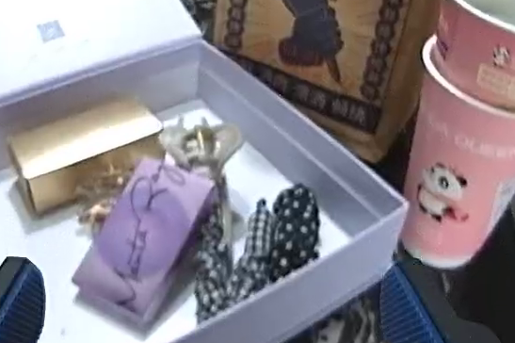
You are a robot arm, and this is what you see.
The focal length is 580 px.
the purple packet longest visible dimension: 0.092 m.
more remote of the purple packet and the gold carton: The gold carton.
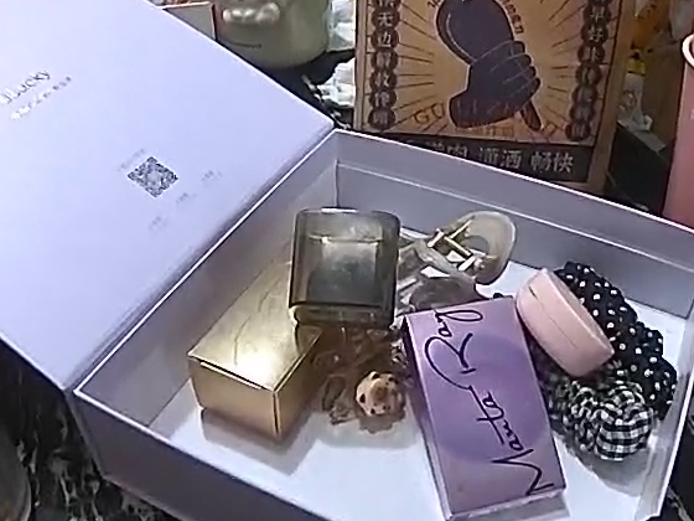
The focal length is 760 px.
the purple card longest visible dimension: 0.088 m.
more remote of the lilac box seen at x=66, y=153 and the purple card: The lilac box.
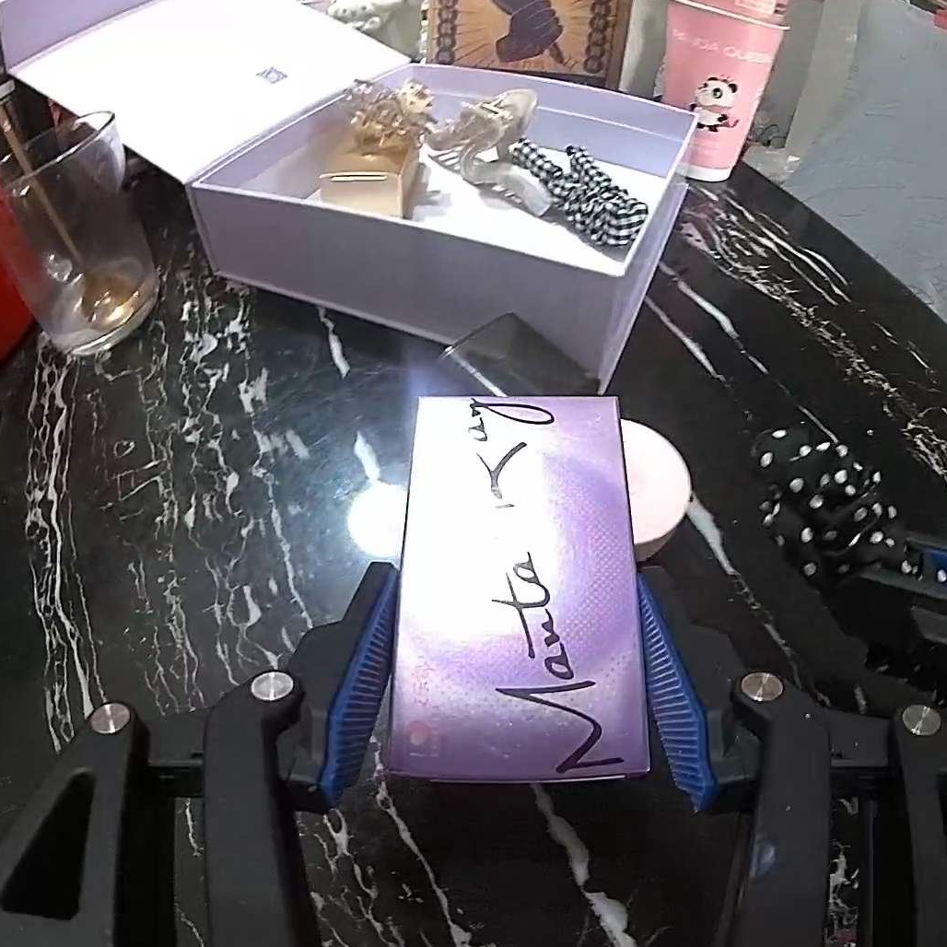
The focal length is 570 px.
more remote of the gift box lid seen at x=198, y=59 and the purple box seen at x=520, y=678: The gift box lid.
